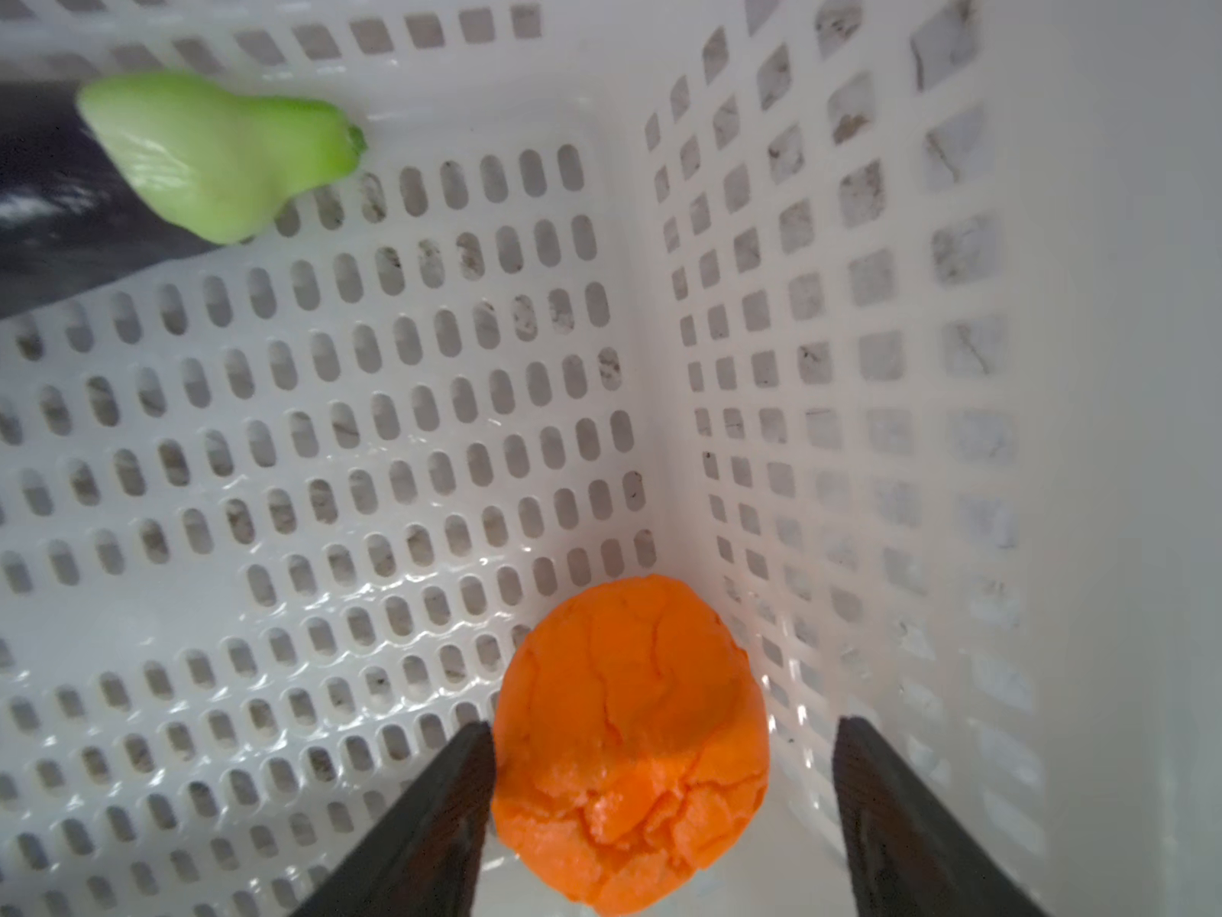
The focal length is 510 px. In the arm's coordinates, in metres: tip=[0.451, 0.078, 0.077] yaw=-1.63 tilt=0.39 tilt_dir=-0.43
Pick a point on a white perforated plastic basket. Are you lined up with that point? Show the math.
White perforated plastic basket: at (792, 303)
Where the gripper would land: (659, 739)
Offset right in the image ≈ 0.022 m
Offset up in the image ≈ 0.074 m
Image right, in the arm's axes = (cos(yaw), sin(yaw)) = (cos(-1.63), sin(-1.63)) = (-0.059, -0.998)
Image up, in the arm's axes = (-sin(yaw), cos(yaw)) = (0.998, -0.059)
Move = offset right * image right + offset up * image up = 0.022 * (-0.059, -0.998) + 0.074 * (0.998, -0.059) = (0.073, -0.026) m
Goal = tip + move = (0.451, 0.078) + (0.073, -0.026) = (0.524, 0.052) m
Distance to move = sqrt(0.073^2 + (-0.026)^2) = 0.077 m
Lined up (within 0.02 m)? 0.077 >= 0.02, so no
